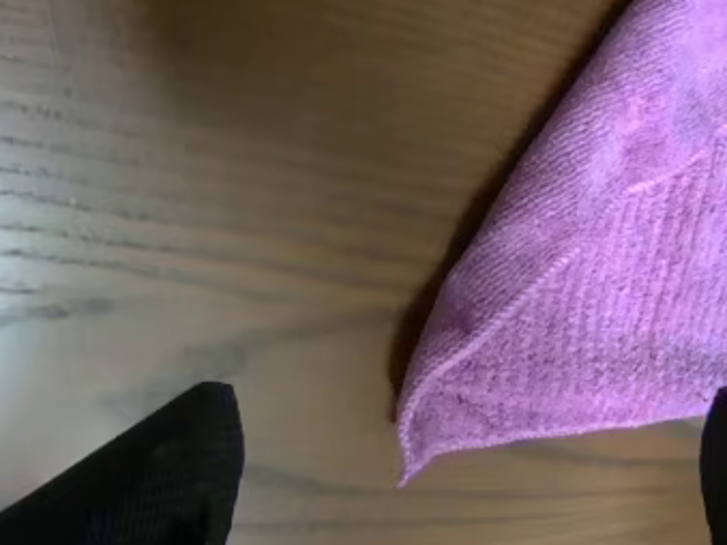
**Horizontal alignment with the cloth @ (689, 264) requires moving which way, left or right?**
right

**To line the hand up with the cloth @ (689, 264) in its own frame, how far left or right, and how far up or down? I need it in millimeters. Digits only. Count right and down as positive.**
91, 86

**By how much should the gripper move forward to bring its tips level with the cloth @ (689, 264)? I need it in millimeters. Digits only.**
167

